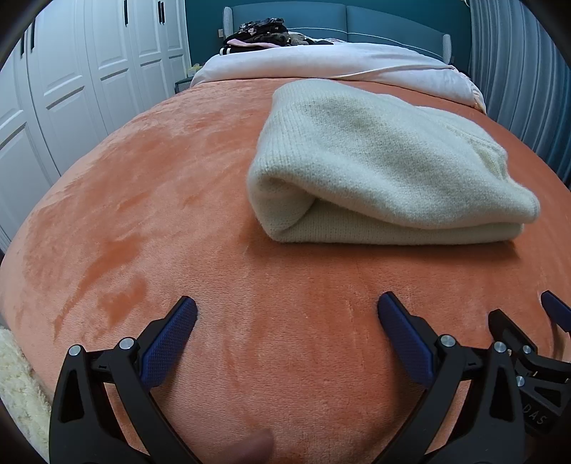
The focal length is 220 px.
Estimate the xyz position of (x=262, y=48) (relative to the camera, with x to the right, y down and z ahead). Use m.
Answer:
(-0.101, -0.838, 0.737)

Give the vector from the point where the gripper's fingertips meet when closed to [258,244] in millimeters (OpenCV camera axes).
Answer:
(-16, -27, 7)

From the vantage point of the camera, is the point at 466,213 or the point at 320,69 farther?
the point at 320,69

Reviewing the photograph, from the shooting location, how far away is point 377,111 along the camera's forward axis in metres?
0.126

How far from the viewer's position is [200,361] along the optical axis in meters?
0.086

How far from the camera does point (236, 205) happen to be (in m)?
0.166

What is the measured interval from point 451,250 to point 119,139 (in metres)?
0.547

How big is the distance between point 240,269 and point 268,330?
0.041 metres

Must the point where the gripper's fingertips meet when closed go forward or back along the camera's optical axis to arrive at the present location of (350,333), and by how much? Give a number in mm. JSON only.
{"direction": "back", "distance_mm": 35}

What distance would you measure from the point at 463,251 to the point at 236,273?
16.5 cm

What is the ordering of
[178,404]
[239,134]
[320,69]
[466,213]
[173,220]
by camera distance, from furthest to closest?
[320,69] > [239,134] > [173,220] > [466,213] > [178,404]

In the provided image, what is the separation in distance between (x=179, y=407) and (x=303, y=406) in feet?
0.185

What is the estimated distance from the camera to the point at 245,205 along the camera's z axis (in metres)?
0.166

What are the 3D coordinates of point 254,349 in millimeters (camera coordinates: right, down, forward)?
(-14, 55, 92)

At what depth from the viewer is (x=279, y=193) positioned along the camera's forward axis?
0.111 metres

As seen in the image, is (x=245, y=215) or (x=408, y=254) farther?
(x=245, y=215)

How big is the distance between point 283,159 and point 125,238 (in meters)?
0.136

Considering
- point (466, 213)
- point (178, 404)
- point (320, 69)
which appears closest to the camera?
point (178, 404)

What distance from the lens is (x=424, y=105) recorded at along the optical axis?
1.700 ft

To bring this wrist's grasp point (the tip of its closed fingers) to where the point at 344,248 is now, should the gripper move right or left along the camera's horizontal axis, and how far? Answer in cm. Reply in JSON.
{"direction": "right", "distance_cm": 3.7}

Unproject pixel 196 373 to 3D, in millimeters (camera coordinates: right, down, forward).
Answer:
(-41, 66, 82)

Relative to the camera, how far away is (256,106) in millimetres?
384

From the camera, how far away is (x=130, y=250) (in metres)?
0.133

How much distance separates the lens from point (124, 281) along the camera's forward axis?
11.5cm

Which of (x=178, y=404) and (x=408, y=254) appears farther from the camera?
(x=408, y=254)

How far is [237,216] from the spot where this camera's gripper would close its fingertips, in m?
0.064

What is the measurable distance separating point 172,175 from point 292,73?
834 millimetres
